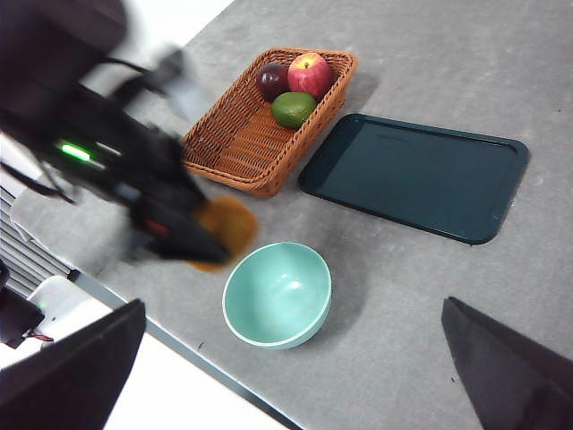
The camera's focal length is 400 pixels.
Query: Is the basket nearer than 1000 millimeters to the camera or not? (Use not visible if it's out of view.)
Result: yep
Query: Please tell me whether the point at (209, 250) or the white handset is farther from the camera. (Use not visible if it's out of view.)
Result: not visible
Query: Point to any whole tray, then give the depth in mm. (Use not visible if it's out of view.)
Result: (414, 174), 528 millimeters
